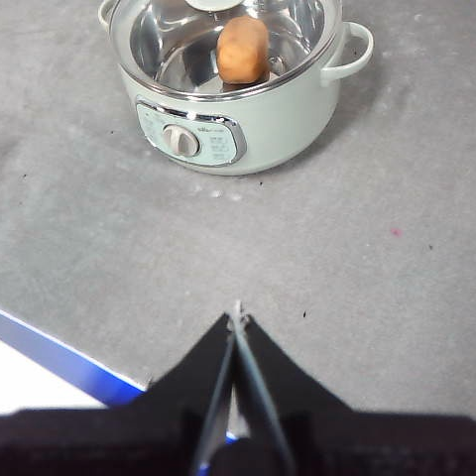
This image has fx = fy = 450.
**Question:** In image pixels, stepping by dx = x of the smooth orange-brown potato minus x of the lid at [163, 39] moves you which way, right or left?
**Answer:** right

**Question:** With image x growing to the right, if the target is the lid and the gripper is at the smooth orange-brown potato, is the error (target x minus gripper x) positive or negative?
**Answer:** negative

